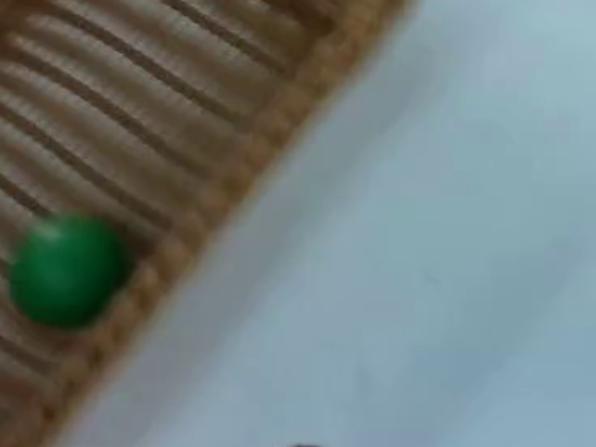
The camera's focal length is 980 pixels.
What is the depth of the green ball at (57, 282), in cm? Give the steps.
Real size: about 5.6 cm
Opposite edges: (30, 316), (105, 223)
Apparent size = sqrt((105 - 30)^2 + (316 - 223)^2) = 119 px
Depth = focal length * real size / apparent size = 980 * 5.6 / 119 = 46.1 cm
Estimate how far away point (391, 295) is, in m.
0.484
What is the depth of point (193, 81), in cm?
53.5
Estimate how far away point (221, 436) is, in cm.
46.3
